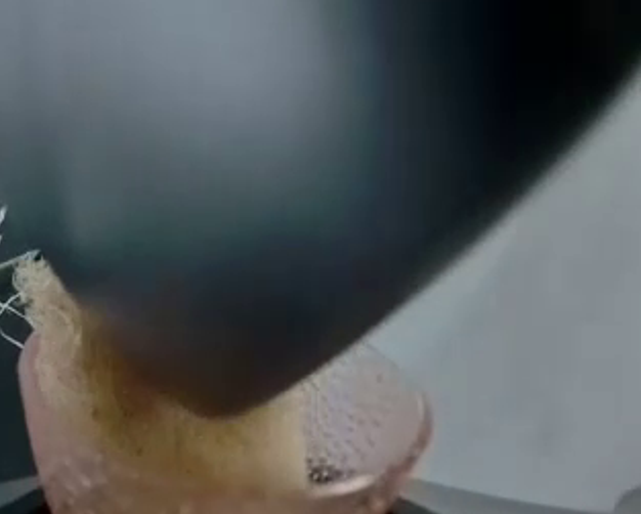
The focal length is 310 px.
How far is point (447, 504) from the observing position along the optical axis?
6.5 centimetres

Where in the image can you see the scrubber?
(150, 418)

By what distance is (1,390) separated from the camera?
125 millimetres

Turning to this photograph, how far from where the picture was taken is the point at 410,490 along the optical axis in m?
0.074

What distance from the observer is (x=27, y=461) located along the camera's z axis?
0.110 meters

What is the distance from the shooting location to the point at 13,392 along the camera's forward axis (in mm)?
131

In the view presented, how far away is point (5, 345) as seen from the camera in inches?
5.75

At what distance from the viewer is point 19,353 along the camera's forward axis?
15.1cm
